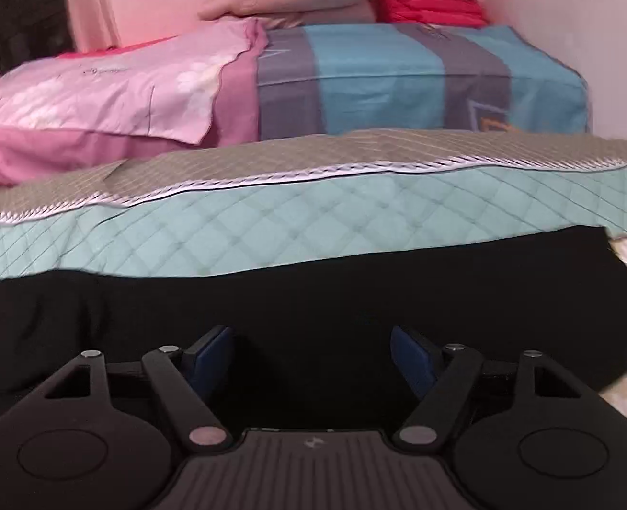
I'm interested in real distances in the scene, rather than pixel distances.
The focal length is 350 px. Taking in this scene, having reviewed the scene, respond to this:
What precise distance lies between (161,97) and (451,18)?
34.48 inches

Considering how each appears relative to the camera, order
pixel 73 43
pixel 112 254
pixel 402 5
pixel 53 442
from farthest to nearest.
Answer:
pixel 73 43 > pixel 402 5 > pixel 112 254 > pixel 53 442

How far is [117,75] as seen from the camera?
26.78 inches

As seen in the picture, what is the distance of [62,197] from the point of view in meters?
0.249

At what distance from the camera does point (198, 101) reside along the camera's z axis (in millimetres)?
626

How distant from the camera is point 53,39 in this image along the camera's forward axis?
3.870ft

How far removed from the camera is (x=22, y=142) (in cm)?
62.9

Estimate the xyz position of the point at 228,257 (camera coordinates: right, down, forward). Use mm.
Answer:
(-48, 2, 199)

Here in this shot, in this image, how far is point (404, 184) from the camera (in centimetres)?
23.2

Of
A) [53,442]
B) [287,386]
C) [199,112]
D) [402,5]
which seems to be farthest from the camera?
[402,5]

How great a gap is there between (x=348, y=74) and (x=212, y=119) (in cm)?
28.0

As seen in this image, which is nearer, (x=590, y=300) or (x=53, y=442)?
(x=53, y=442)

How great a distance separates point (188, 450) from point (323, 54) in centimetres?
71.2

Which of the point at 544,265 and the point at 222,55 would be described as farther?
the point at 222,55

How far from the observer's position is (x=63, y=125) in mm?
628

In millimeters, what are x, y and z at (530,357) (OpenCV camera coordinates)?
(58, 28, 79)

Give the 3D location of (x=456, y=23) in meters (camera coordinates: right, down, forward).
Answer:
(0.444, -0.710, 0.866)

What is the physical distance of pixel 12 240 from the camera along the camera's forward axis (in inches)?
8.59

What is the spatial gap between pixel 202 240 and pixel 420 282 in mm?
127

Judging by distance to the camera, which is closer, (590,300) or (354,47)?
(590,300)

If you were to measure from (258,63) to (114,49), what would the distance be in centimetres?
94.0

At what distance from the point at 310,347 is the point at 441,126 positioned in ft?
2.105

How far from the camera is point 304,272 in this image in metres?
0.187
